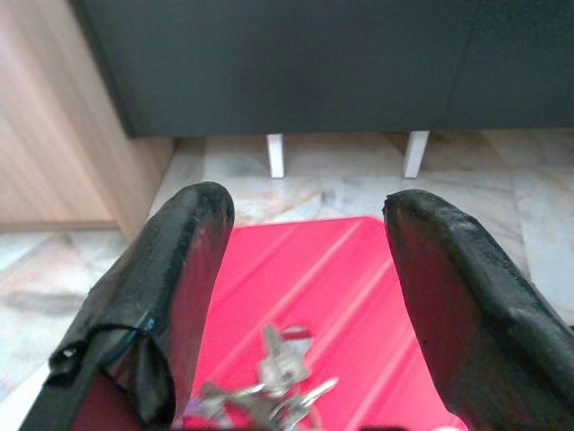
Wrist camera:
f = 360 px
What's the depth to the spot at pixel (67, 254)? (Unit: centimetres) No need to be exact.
97 centimetres
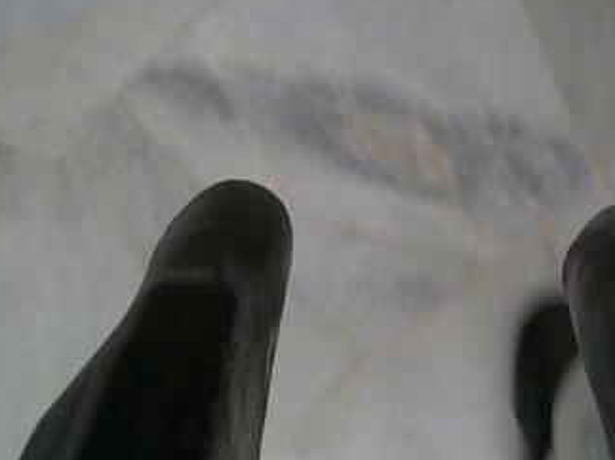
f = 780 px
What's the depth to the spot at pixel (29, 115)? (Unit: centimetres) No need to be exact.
71 centimetres
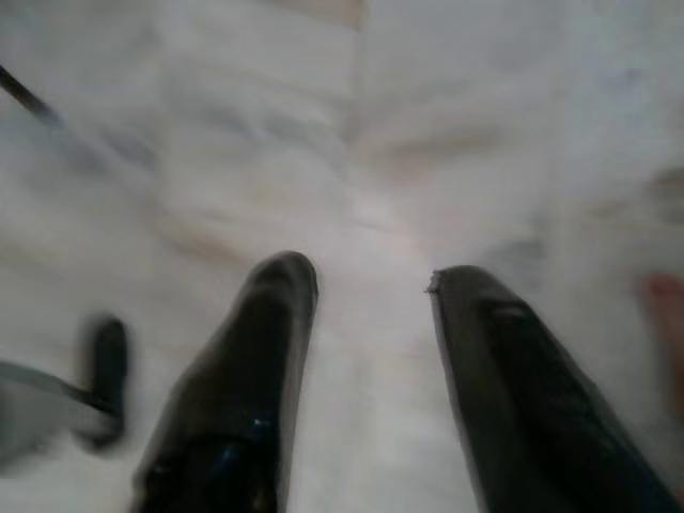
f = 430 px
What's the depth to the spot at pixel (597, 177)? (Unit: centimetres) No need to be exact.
76 centimetres
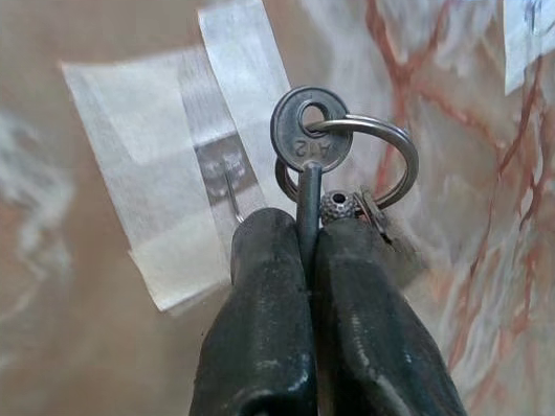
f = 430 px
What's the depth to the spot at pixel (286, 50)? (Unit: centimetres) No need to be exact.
18 centimetres
